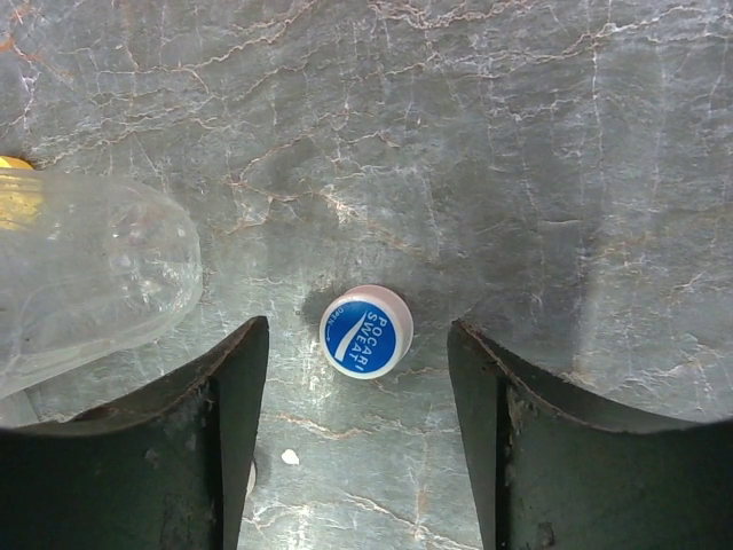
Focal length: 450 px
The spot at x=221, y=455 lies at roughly 10 centimetres from the camera.
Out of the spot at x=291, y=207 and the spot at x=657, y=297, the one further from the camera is the spot at x=291, y=207.
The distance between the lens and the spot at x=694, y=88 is 13 centimetres.
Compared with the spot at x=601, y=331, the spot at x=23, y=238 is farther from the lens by 6 centimetres.
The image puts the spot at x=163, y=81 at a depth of 17 centimetres.
